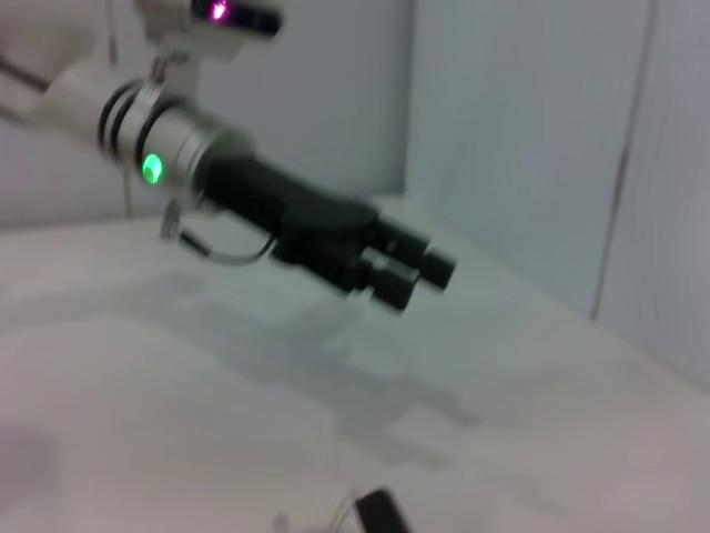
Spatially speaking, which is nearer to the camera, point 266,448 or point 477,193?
point 266,448

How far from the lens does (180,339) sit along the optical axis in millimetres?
562

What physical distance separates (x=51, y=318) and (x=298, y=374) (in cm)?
23.3

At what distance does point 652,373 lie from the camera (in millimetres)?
538

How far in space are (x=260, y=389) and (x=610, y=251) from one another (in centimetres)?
31.8

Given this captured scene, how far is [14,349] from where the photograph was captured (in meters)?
0.54

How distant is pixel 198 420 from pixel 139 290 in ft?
0.72

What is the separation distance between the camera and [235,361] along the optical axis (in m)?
0.54

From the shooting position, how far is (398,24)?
0.86 metres

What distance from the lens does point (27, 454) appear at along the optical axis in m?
0.43

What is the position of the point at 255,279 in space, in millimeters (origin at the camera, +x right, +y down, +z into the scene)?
(-107, 11, 674)

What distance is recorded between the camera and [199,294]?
0.64m

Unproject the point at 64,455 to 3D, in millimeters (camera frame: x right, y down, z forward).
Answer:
(-189, 119, 431)

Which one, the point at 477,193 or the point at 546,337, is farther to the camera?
the point at 477,193

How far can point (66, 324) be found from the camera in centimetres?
57.7

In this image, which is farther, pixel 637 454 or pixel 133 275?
pixel 133 275

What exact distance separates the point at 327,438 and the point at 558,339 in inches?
9.27

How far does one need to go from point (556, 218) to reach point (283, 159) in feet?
1.28

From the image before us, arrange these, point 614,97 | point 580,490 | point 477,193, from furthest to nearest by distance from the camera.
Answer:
point 477,193 → point 614,97 → point 580,490

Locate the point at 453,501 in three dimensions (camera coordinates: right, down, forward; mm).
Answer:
(55, 142, 413)

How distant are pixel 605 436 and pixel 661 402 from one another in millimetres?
68

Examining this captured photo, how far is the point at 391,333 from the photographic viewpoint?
0.58m

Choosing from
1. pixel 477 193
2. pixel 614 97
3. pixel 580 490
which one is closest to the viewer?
pixel 580 490
